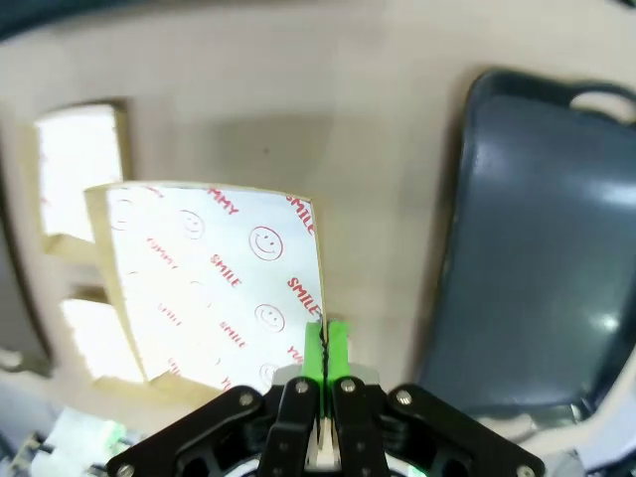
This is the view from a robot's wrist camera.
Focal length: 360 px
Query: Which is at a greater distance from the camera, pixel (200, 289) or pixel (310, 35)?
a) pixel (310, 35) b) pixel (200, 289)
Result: a)
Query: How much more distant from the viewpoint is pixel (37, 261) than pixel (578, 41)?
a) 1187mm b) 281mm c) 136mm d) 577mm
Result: c)
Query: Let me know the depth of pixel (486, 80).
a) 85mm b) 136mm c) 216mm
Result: c)
